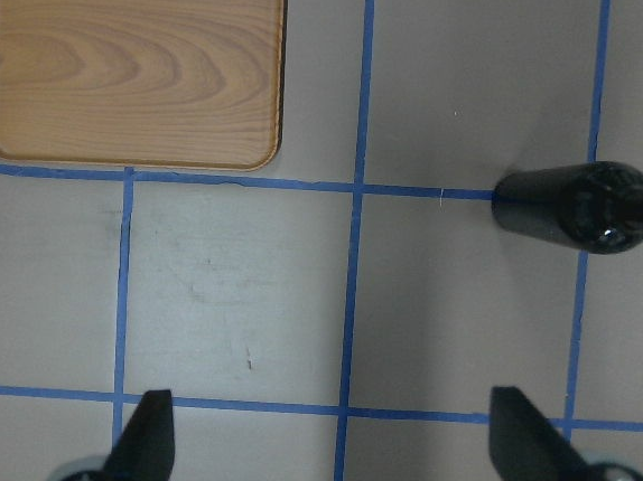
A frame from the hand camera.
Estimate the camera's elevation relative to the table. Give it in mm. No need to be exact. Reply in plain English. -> The camera is at 543mm.
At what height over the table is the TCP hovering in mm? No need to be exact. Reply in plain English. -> The tips are 385mm up.
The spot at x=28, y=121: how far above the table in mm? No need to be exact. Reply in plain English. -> Its height is 0mm.
